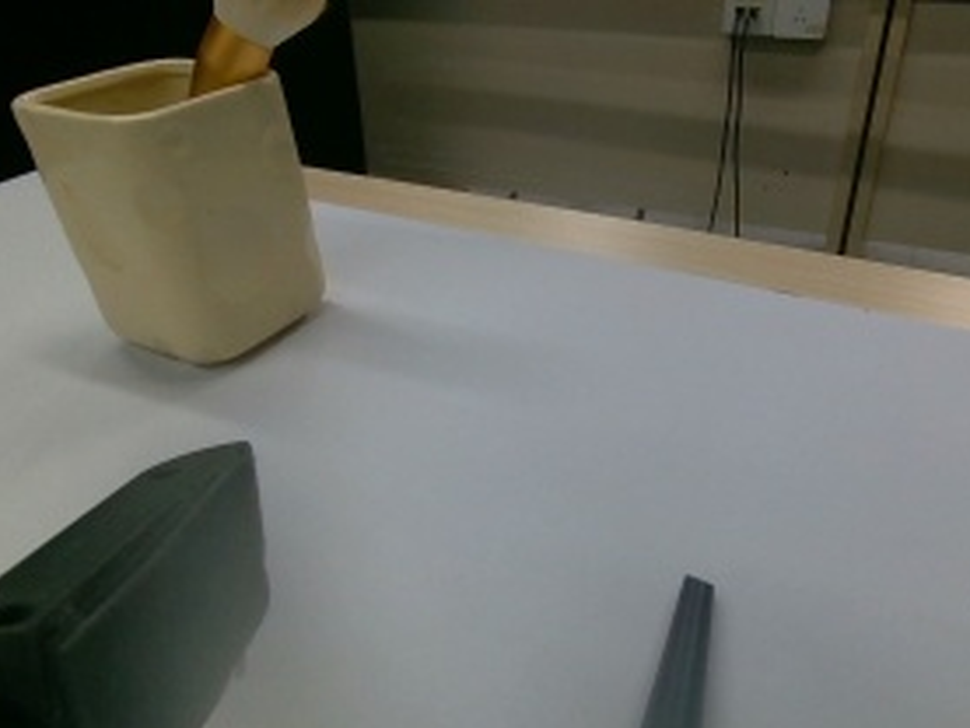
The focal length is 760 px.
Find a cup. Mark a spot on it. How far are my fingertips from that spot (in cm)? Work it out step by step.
Where the fingertips would meet: at (615, 463), depth ≈ 11.2 cm
Cup: at (173, 176), depth ≈ 28.1 cm
Forward = object depth - fingertip depth = 28.1 - 11.2 = 16.9 cm
Right of the fingertips ≈ -15.1 cm
Down from the fingertips ≈ -9.6 cm
Total distance = √(forward² + right² + down²) = √(16.9² + (-15.1)² + (-9.6)²) = 24.6 cm
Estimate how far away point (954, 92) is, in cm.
121.3
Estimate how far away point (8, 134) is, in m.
0.803
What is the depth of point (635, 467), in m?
0.270
